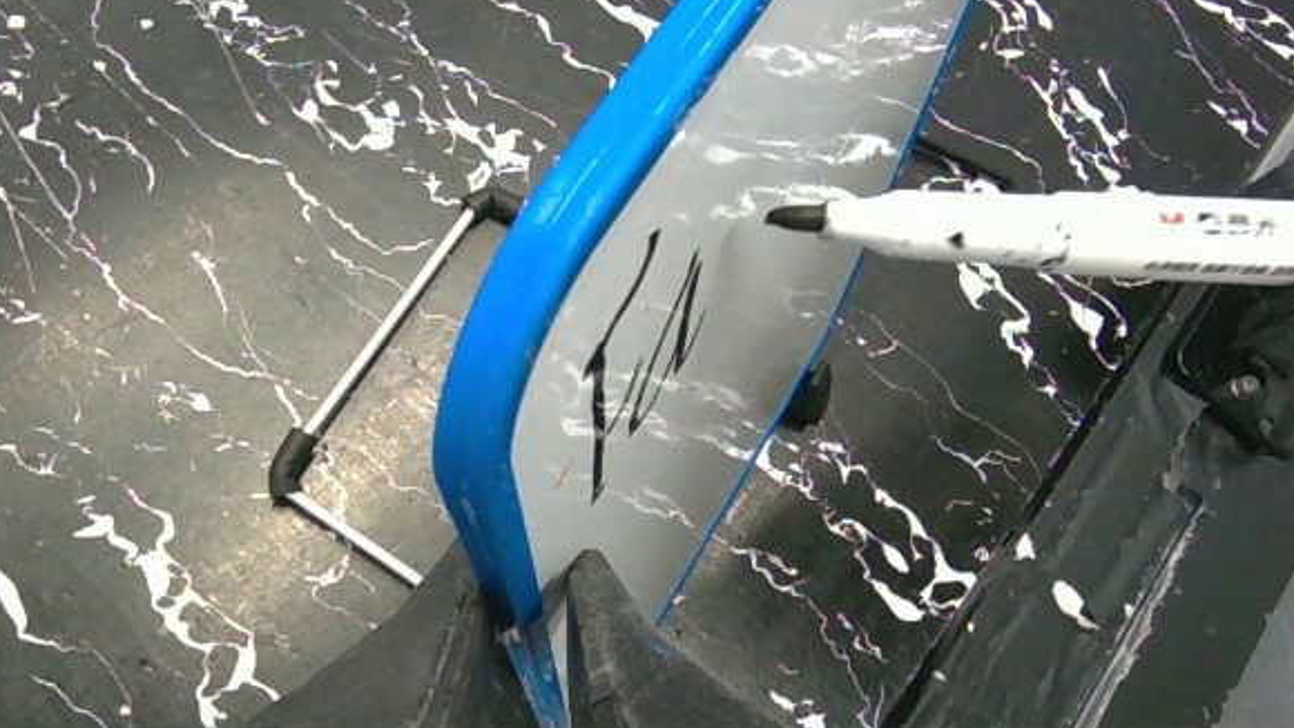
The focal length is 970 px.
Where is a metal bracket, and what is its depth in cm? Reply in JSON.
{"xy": [293, 456], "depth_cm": 36.1}
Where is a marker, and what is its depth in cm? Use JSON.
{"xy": [1134, 235], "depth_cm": 11.5}
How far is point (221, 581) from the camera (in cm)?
34.6
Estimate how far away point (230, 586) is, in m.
0.346
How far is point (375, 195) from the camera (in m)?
0.394
